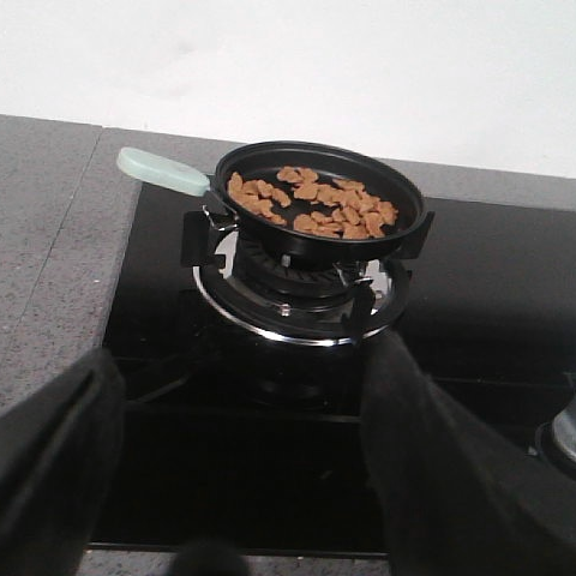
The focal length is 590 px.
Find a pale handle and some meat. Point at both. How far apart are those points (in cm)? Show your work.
Pale handle: pixel (162, 172), depth ≈ 37.8 cm
Meat: pixel (315, 202), depth ≈ 47.8 cm
Gap in the image plane ≈ 10.8 cm
Depth gap = 47.8 − 37.8 = 10.0 cm
Distance = √(gap in the image plane² + depth gap²) = √(10.8² + 10.0²) = 14.7 cm
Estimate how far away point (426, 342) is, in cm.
45.4
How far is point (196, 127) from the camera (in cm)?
70.8
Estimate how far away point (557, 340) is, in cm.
47.6
